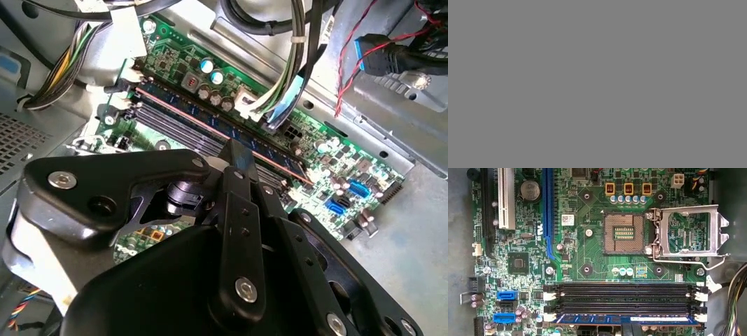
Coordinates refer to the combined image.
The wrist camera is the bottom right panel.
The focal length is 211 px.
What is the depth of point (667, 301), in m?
0.217
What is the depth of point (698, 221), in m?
0.216
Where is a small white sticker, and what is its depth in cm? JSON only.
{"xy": [567, 218], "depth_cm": 21.6}
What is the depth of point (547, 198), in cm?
20.9
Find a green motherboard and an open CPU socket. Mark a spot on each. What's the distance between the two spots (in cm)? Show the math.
Green motherboard: at (590, 258), depth ≈ 21.9 cm
Open CPU socket: at (626, 233), depth ≈ 21.6 cm
Gap in the image plane ≈ 4.5 cm
Depth gap = 21.9 - 21.6 = 0.3 cm
Distance = √(gap in the image plane² + depth gap²) = √(4.5² + 0.3²) = 4.5 cm
